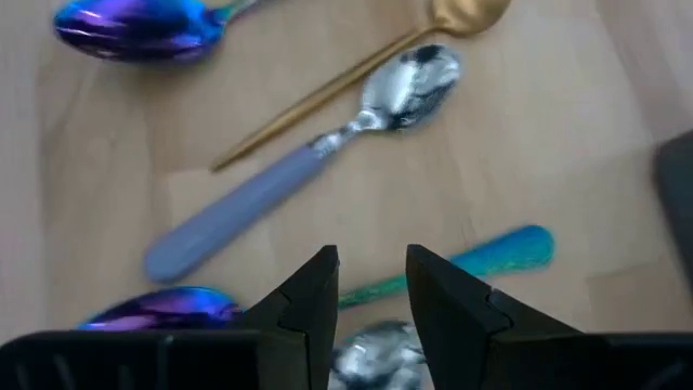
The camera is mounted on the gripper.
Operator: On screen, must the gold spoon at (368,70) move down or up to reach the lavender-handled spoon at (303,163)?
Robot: down
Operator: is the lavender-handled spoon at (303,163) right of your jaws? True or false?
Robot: false
